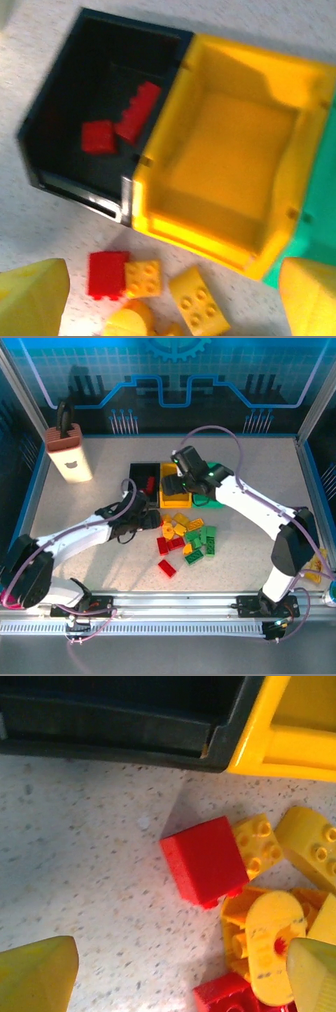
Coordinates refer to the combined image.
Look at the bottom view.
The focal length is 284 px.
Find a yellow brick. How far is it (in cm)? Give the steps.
Position in the image: (257, 845)
Edges: (249, 817), (267, 869)
Apparent span = √((267 - 249)² + (869 - 817)²) = 55 px
Real span ≈ 3.3 cm
Distance from the camera = focal length × real span / apparent span = 284 × 3.3 / 55 = 17.0 cm
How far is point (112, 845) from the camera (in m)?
0.162
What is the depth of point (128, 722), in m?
0.125
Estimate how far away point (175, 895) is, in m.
0.172
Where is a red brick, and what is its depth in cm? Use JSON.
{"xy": [203, 860], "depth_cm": 14.4}
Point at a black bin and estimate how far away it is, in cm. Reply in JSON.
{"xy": [105, 718], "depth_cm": 12.2}
